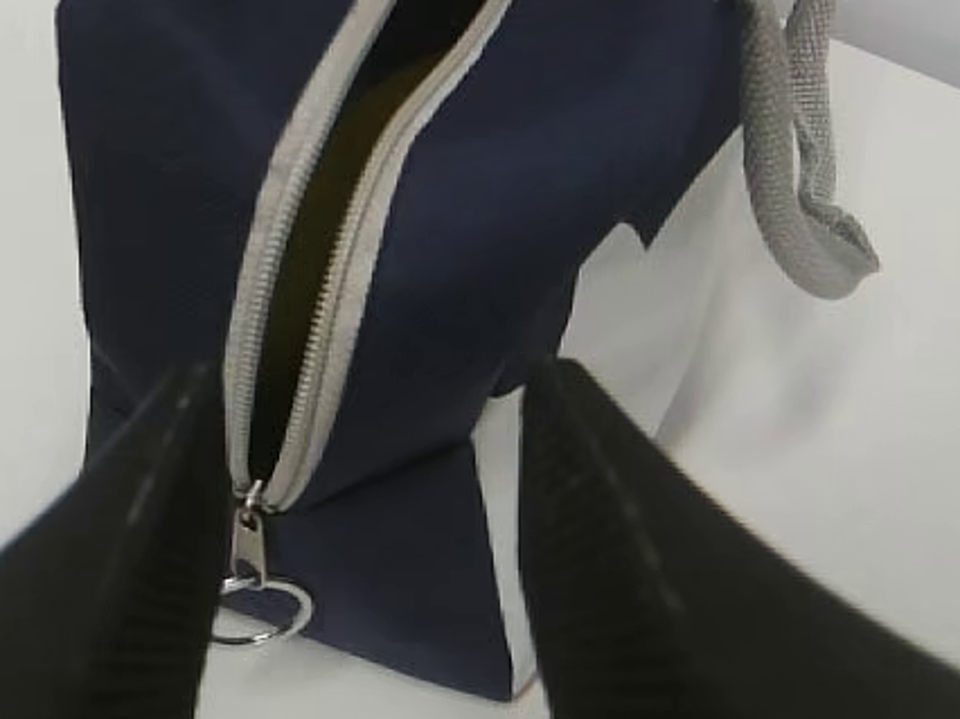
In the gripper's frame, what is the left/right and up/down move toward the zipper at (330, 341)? 0.7 cm to the left and 3.5 cm down.
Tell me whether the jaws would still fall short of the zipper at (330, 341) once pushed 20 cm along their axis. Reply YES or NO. NO.
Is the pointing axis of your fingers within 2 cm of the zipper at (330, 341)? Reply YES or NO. NO.
